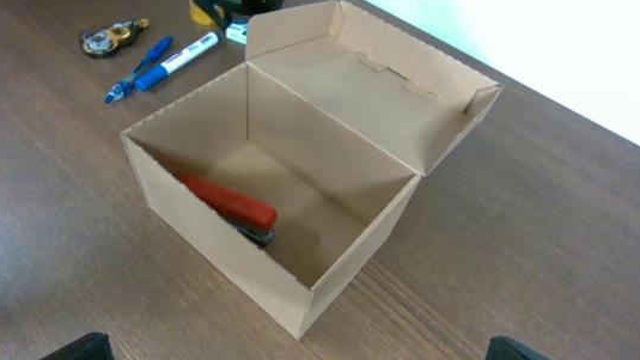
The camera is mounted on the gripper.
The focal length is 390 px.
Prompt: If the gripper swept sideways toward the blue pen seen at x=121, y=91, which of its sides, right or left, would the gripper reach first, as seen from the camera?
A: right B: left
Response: A

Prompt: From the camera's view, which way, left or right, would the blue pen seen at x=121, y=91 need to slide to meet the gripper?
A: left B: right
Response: B

